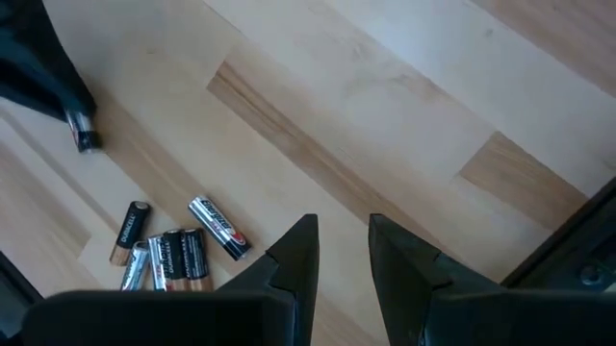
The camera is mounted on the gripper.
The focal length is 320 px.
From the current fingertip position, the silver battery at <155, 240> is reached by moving 0.12 m to the left, 0.06 m down and 0.09 m forward.
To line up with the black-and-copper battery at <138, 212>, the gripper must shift left.
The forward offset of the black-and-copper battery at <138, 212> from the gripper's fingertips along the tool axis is 0.10 m.
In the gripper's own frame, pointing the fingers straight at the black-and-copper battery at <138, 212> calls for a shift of 0.13 m to the left and 0.04 m down.
